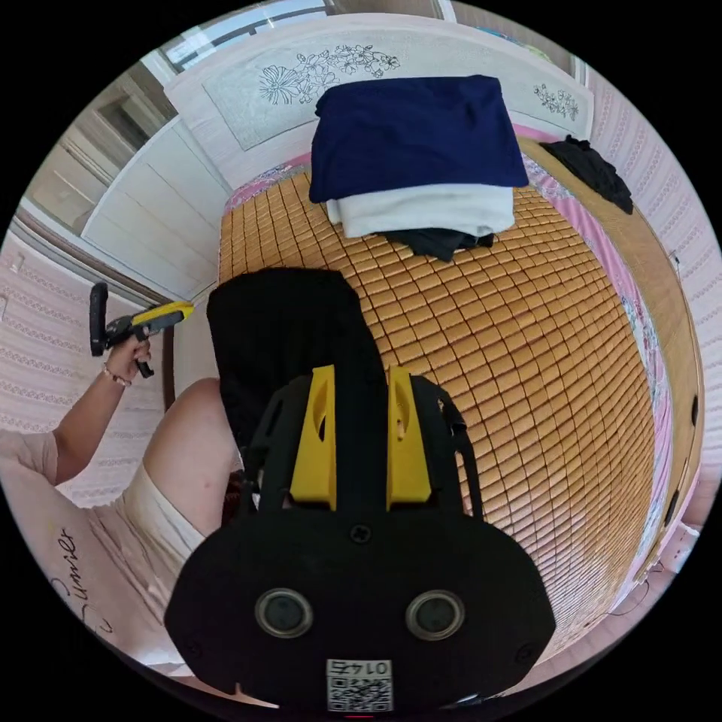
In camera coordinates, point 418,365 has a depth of 11.4 in.
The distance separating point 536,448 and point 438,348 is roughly 8.5 in.
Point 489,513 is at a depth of 9.1 in.
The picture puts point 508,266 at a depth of 11.6 in.
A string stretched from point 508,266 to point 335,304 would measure 12.1 in.
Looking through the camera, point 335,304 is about 12.3 in away.
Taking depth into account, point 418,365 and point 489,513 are 9.6 in apart.
